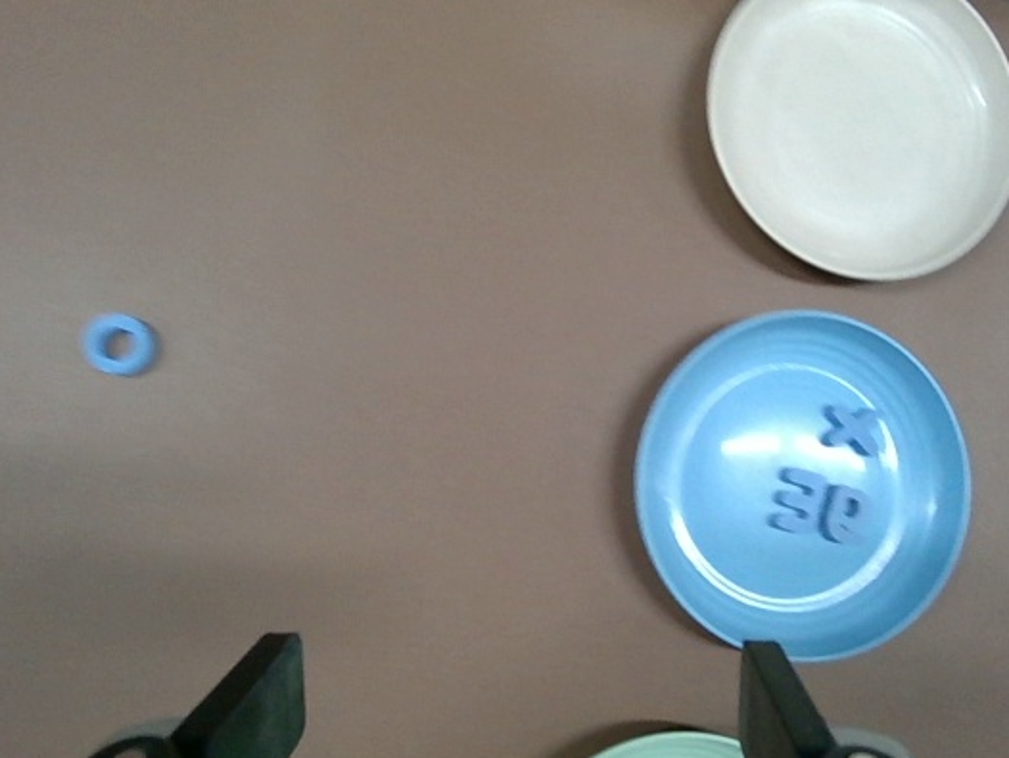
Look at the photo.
### How much is the width of the blue plate at 804,490, in centimetres?
20.0

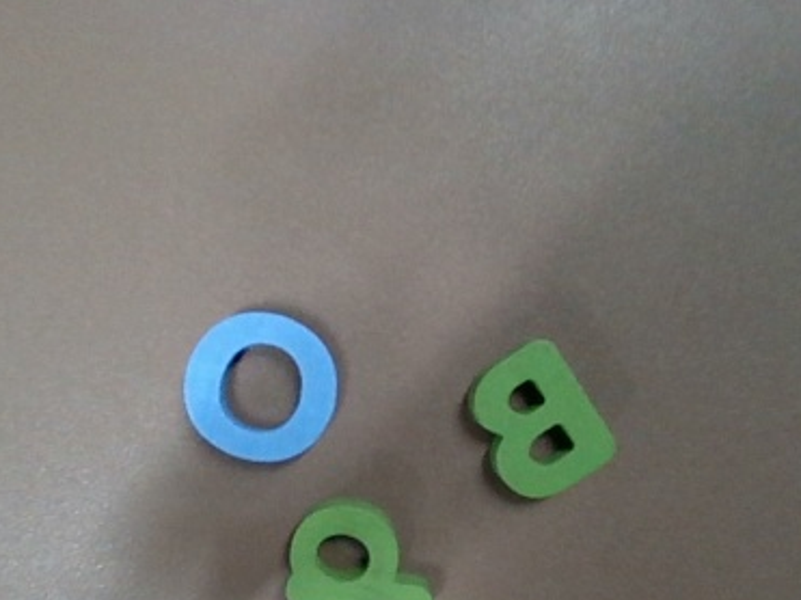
### How much is the width of the green letter at 555,411, in centimetres?
2.3

